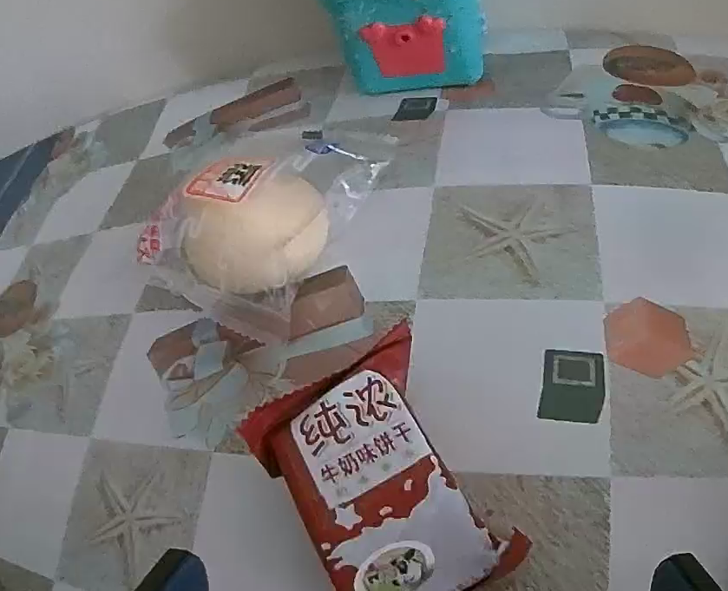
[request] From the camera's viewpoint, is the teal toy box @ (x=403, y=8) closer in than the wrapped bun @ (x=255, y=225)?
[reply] No
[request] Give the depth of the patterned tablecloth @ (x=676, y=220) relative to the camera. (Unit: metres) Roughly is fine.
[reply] About 0.19m
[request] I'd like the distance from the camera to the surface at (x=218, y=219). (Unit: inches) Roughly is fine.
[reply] About 7in
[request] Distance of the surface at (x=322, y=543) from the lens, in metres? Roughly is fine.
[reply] About 0.13m
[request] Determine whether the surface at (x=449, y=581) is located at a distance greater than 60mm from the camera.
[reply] Yes
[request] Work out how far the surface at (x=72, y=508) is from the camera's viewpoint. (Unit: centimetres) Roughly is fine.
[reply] About 18cm
